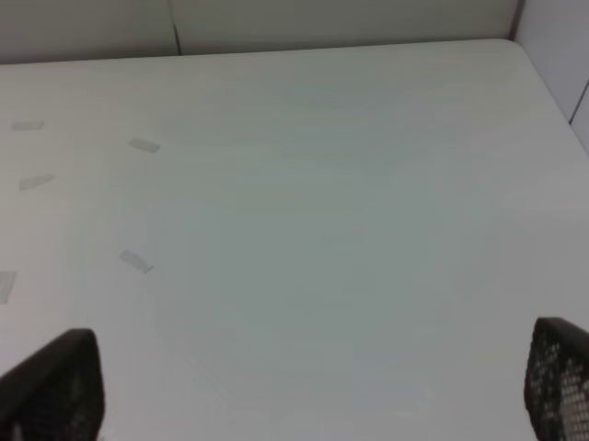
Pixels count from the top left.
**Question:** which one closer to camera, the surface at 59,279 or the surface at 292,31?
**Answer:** surface at 59,279

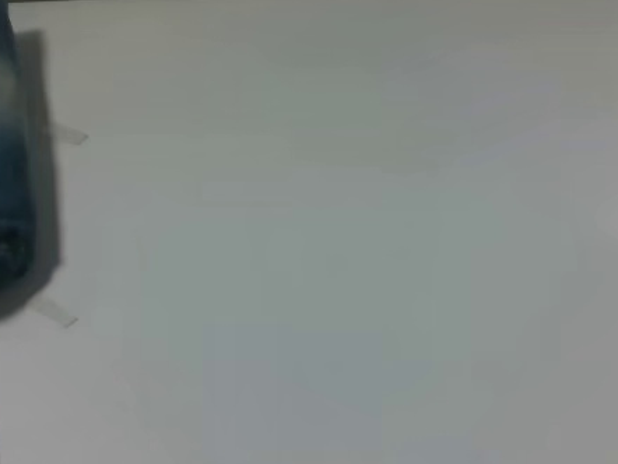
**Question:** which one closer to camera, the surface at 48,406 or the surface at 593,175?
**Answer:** surface at 48,406

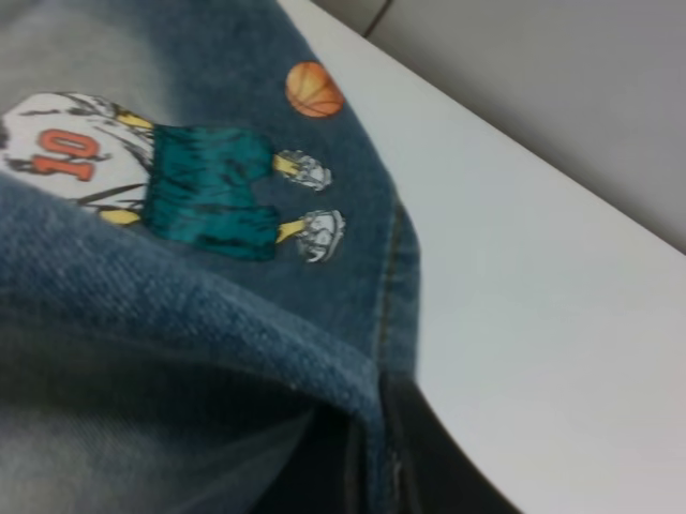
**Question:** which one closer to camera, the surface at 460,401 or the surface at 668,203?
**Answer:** surface at 460,401

